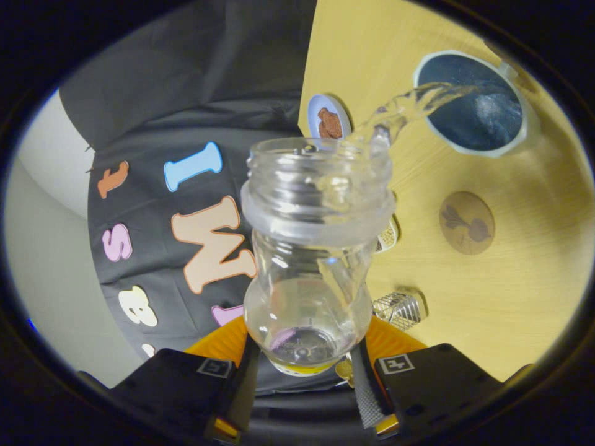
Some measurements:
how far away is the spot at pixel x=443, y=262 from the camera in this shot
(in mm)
Depth: 248 mm.
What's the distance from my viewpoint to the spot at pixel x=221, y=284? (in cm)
73.3 cm, roughly.
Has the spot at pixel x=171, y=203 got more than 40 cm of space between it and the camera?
Yep.
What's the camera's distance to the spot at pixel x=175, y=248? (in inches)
It's roughly 29.4 in from the lens.
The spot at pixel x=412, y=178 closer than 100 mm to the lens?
Nope.
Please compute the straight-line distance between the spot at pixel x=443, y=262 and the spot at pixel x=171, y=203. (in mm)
~954 mm
